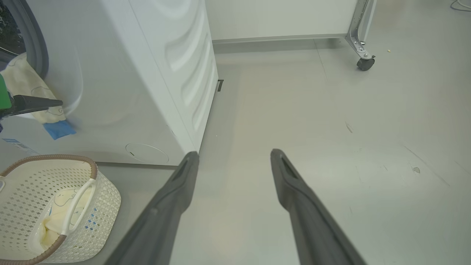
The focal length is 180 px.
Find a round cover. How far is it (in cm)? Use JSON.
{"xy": [146, 152], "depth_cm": 47.1}
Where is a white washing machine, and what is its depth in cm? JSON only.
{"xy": [147, 92], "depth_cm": 30.2}
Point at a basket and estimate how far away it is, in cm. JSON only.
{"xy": [92, 169], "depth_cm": 39.3}
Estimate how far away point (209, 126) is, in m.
0.627
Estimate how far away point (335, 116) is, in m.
0.611
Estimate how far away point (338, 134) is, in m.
0.565
